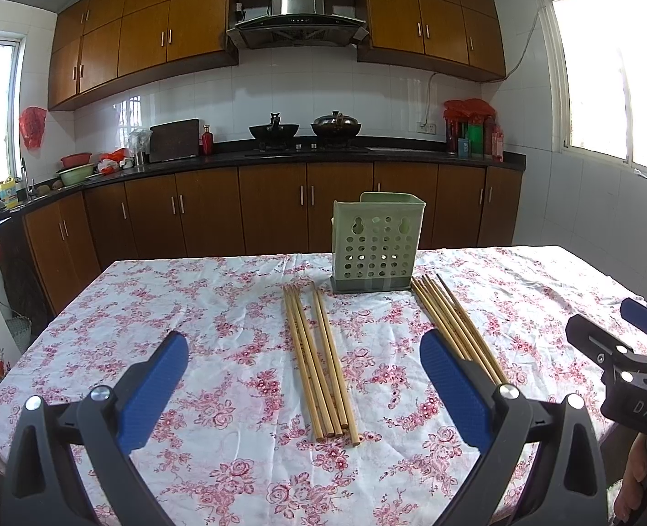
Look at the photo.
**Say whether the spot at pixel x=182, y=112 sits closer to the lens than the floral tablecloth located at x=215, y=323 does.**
no

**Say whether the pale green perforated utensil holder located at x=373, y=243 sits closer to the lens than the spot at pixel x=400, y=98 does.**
yes

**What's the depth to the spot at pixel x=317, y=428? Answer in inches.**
It's roughly 8.3 in from the lens.

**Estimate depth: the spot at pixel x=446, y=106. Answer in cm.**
180.6 cm or so.

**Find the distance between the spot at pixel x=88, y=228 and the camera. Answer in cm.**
Somewhere near 138.2 cm.

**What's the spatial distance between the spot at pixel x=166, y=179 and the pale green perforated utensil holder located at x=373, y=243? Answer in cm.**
Straight line: 143.2 cm.

